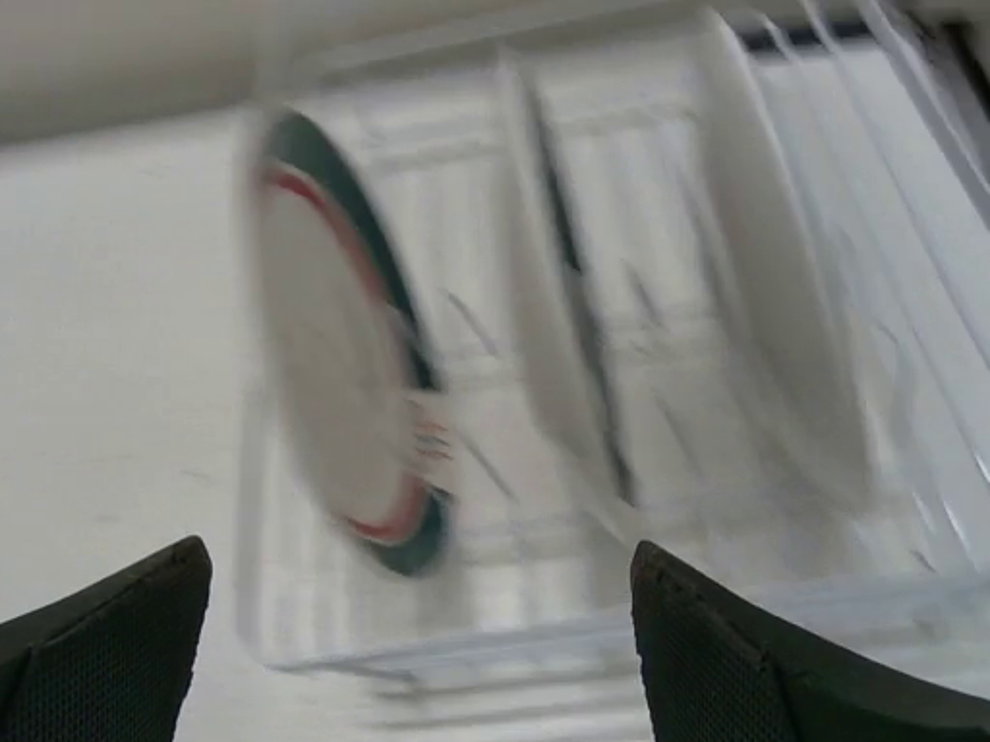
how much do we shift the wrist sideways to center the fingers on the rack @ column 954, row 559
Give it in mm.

237 millimetres right

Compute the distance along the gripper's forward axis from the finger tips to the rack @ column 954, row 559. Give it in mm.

106 millimetres

